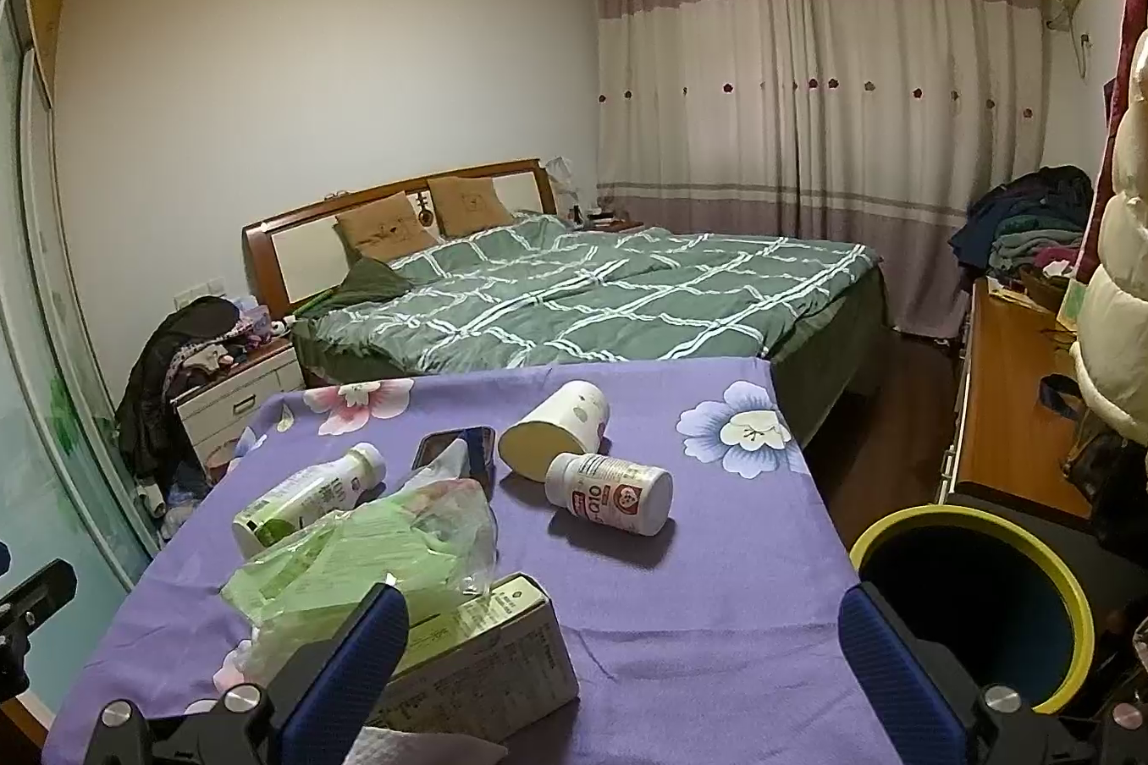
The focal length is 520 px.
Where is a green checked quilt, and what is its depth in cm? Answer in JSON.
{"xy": [534, 289], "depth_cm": 165.5}
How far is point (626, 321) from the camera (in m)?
1.299
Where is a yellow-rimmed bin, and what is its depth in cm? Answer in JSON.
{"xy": [967, 580], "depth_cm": 41.9}
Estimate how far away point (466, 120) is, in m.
2.554
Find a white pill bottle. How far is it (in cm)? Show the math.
Location: (615, 492)
Endpoints: (546, 478), (671, 505)
Size in the image = sqrt((671 - 546)**2 + (505 - 478)**2) = 128 px
True size ~ 9.3 cm
Depth = focal length * true size / size in the image = 520 * 9.3 / 128 = 37.8 cm
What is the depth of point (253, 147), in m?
1.696
